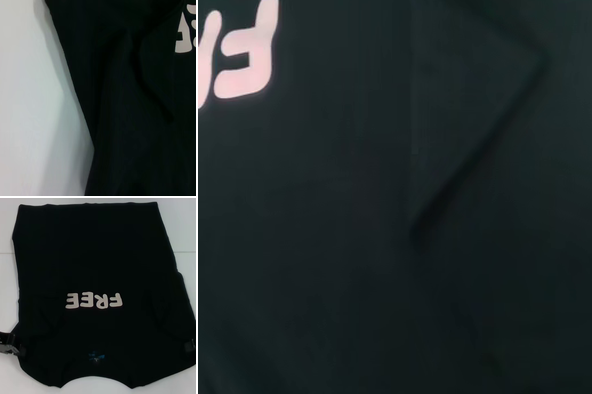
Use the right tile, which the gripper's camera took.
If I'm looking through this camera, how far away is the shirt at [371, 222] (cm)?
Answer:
Estimated at 25.5 centimeters.
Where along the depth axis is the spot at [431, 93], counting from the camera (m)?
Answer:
The depth is 0.251 meters.
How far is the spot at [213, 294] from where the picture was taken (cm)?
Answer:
Roughly 29.2 centimeters from the viewpoint.
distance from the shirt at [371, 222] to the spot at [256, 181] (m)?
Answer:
About 0.065 meters.
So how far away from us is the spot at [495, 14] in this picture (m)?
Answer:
The spot at [495, 14] sits about 0.245 meters away.
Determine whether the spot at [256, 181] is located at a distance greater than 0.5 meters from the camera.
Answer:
nope
